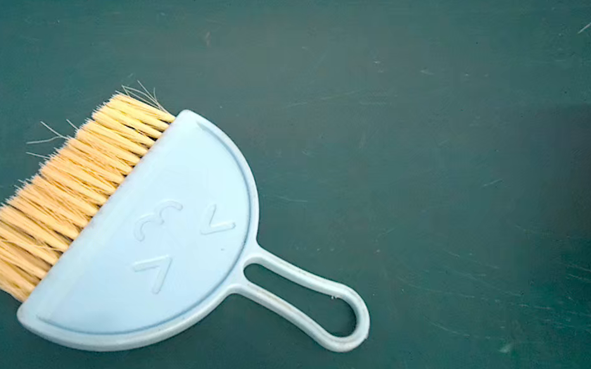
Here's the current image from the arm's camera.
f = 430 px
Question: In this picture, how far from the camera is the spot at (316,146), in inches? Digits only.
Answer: 9

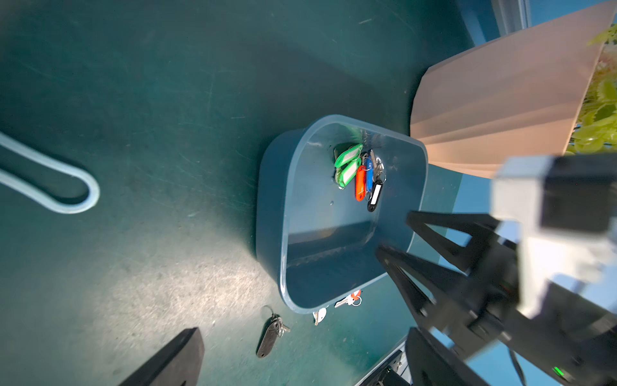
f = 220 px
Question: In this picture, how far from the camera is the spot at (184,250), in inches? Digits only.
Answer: 7

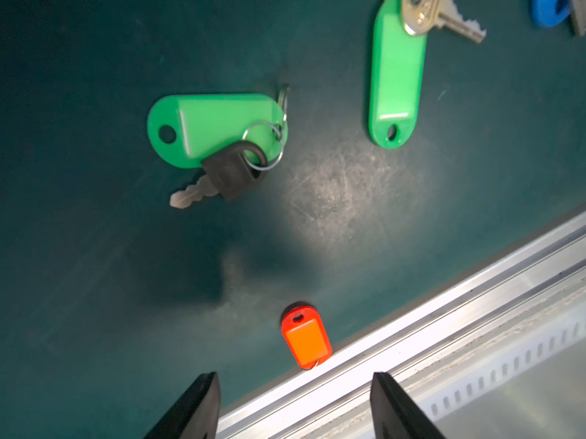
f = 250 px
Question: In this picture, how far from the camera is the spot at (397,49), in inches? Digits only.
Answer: 4

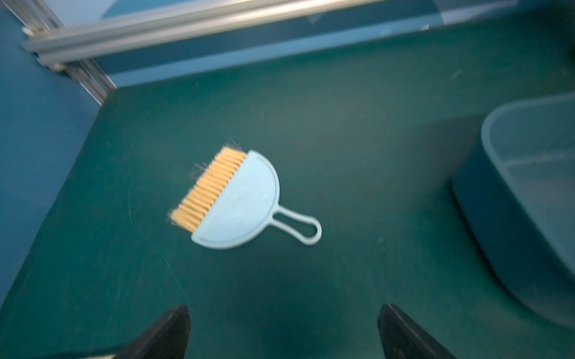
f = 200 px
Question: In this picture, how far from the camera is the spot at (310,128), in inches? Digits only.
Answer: 10

